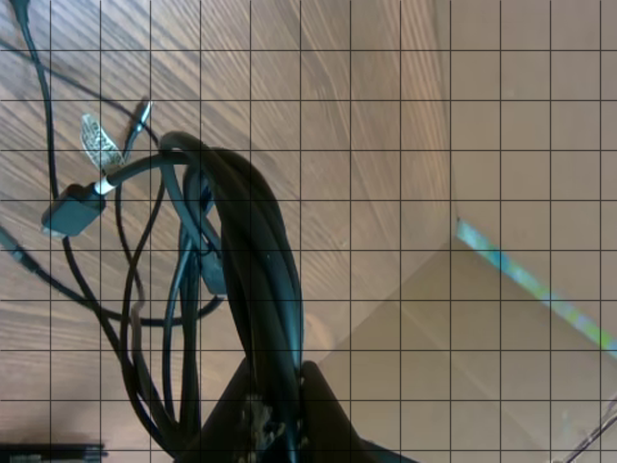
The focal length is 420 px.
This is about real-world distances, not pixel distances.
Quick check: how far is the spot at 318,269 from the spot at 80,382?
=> roughly 0.385 m
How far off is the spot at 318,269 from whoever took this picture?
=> roughly 0.709 m
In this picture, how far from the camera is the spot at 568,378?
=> roughly 0.820 m
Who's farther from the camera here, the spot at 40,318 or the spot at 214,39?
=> the spot at 40,318
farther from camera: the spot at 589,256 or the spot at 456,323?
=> the spot at 456,323
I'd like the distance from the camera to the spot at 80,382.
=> roughly 0.516 m
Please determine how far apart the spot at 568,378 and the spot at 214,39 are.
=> roughly 0.869 m
